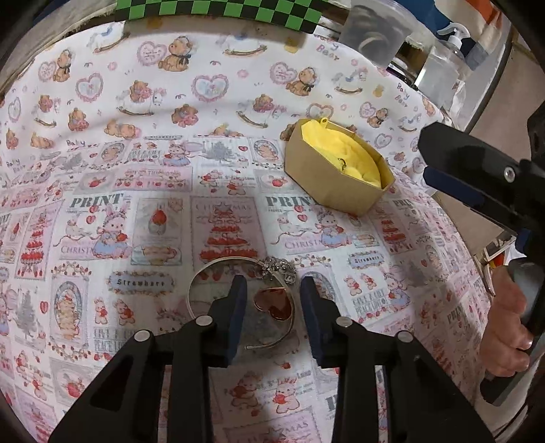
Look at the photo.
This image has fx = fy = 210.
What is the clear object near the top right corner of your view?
A pump bottle
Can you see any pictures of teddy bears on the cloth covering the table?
Yes, there are teddy bears printed on the cloth.
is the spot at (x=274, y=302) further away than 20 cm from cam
No
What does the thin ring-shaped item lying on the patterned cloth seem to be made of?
Shiny, silver-coloured metal
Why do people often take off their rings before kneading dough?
They do it so that sticky dough doesn't get caught in the rings.
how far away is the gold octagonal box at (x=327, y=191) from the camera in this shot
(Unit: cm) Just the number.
18.0
